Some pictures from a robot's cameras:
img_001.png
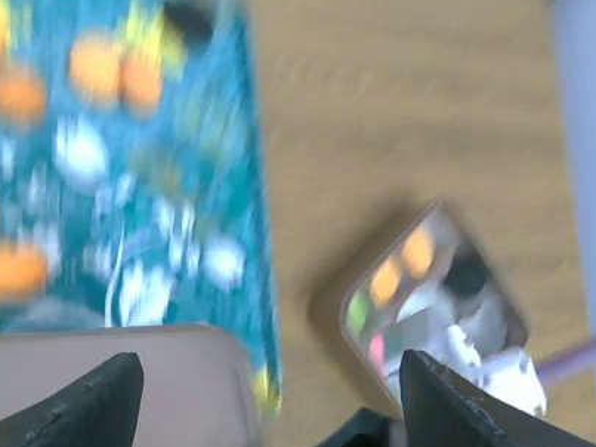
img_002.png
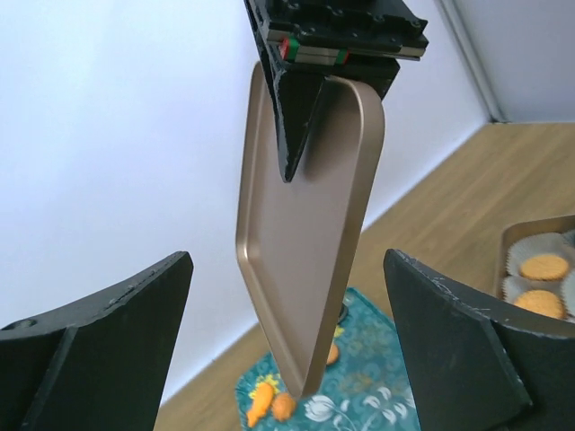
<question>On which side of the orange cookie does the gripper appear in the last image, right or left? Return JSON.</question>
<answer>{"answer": "left"}</answer>
